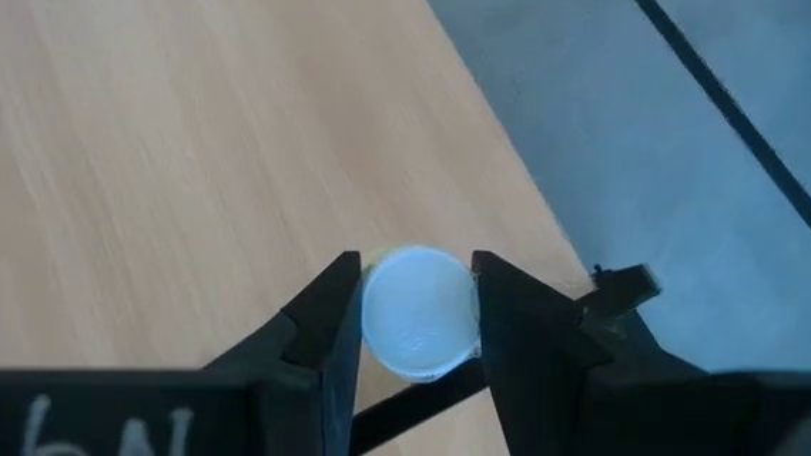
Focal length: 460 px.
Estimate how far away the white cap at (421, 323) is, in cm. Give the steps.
Actual size: about 2.7 cm
Endpoints: (421, 247), (421, 381)
Apparent size = 381 - 247 = 134 px
Depth = focal length * actual size / apparent size = 460 * 2.7 / 134 = 9.3 cm
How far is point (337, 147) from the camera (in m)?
0.198
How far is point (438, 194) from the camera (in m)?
0.195
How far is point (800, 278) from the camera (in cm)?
122.7
